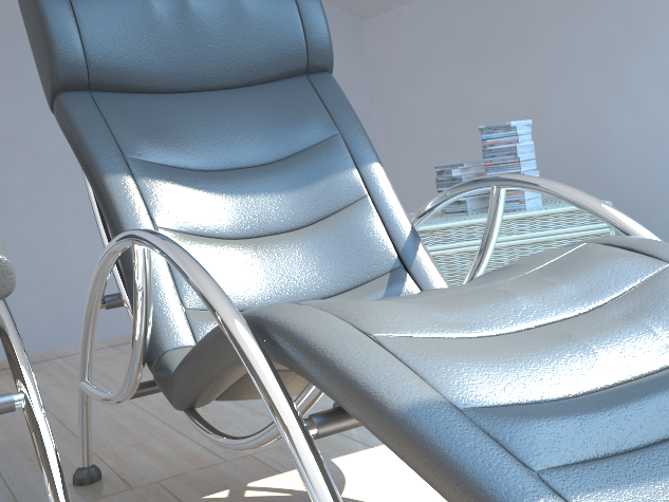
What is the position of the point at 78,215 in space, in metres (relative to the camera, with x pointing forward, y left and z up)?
(4.59, 1.22, 0.17)

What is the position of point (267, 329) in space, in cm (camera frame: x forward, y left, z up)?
(125, 9, -10)

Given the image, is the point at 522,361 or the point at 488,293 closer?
the point at 522,361

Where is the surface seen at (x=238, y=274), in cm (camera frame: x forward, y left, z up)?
(203, 20, -5)

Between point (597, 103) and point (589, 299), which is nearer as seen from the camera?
point (589, 299)

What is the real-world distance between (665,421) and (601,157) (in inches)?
110

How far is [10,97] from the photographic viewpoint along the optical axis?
4.45 metres

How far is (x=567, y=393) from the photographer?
1125 mm

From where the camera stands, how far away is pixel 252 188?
219cm

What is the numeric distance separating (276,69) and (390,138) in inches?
111

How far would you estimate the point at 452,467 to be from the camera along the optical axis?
946 millimetres

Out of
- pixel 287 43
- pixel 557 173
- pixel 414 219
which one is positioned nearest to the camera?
pixel 414 219

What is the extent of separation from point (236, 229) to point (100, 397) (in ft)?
1.54

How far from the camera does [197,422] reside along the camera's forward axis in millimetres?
1714

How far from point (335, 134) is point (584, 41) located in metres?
1.78

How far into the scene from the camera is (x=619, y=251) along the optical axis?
1478 mm

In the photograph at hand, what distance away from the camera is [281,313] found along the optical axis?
126cm

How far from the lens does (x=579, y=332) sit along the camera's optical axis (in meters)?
1.25

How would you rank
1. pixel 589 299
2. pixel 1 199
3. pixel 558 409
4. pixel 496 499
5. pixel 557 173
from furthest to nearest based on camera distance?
pixel 1 199 > pixel 557 173 > pixel 589 299 > pixel 558 409 > pixel 496 499

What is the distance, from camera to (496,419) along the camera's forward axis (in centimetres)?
102

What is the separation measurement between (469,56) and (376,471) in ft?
8.76

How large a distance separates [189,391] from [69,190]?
3.14m

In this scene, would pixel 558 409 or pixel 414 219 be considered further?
pixel 414 219
